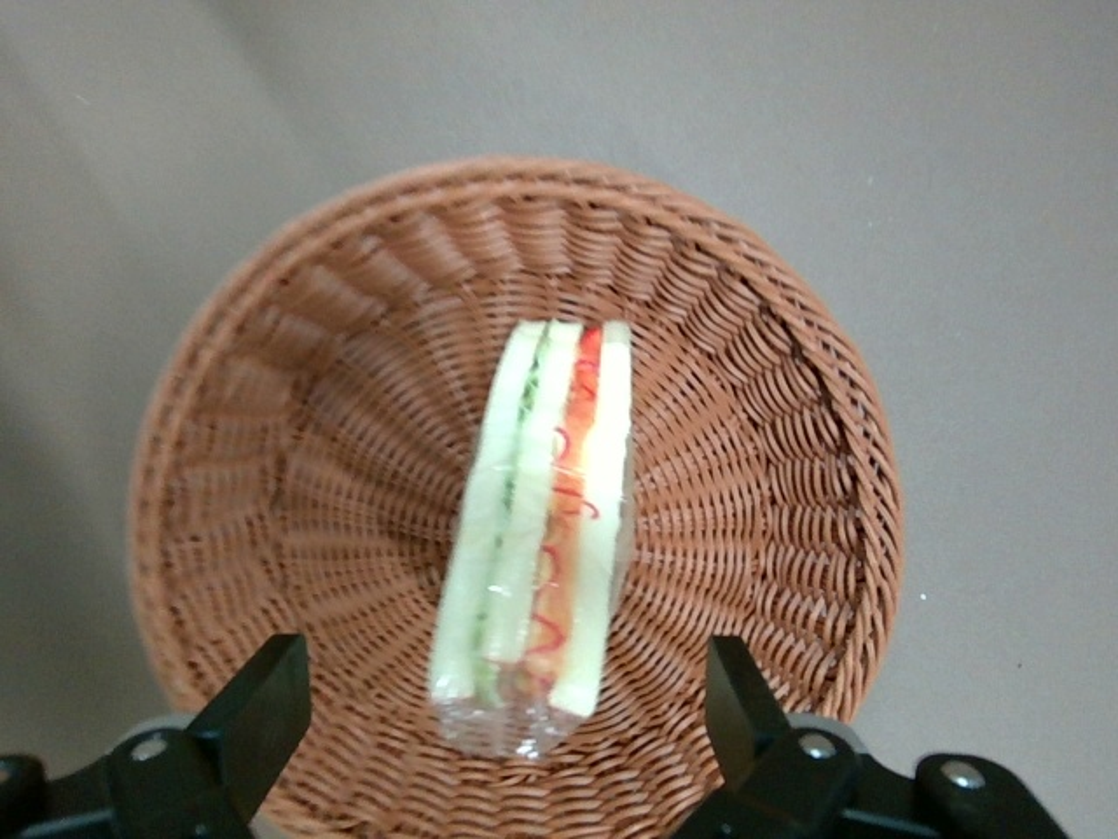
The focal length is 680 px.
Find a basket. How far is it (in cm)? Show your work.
Location: (280, 402)
Edges: (131, 499), (900, 499)
Size in the image = 900 - 131 = 769 px
Real size ≈ 29.0 cm
Depth = focal length × real size / size in the image = 680 × 29.0 / 769 = 25.6 cm
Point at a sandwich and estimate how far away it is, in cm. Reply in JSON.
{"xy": [544, 525], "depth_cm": 20.8}
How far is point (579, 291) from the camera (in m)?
0.287
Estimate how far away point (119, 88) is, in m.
0.283
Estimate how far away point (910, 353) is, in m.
0.308
